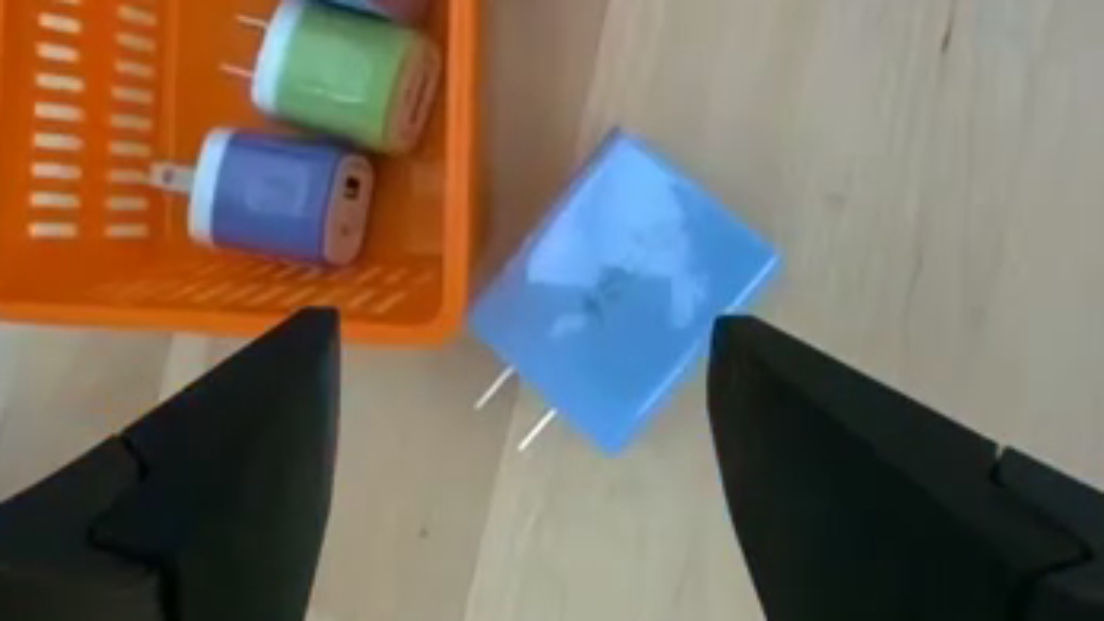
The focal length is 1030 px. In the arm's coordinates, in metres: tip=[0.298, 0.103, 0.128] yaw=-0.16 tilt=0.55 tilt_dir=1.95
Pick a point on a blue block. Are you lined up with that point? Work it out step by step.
Blue block: pixel (641, 262)
Where the gripper would land: (636, 327)
Offset right in the picture ≈ 0.002 m
Offset up in the picture ≈ 0.013 m
Picture right, in the arm's axes = (cos(yaw), sin(yaw)) = (cos(-0.16), sin(-0.16)) = (0.987, -0.159)
Picture up, in the arm's axes = (-sin(yaw), cos(yaw)) = (0.159, 0.987)
Move = offset right · picture right + offset up · picture up = 0.002 · (0.987, -0.159) + 0.013 · (0.159, 0.987) = (0.004, 0.013) m
Target = tip + move = (0.298, 0.103) + (0.004, 0.013) = (0.302, 0.116) m
Distance to move = √(0.004² + 0.013²) = 0.014 m
Lined up (within 0.02 m)? 0.014 < 0.02, so yes
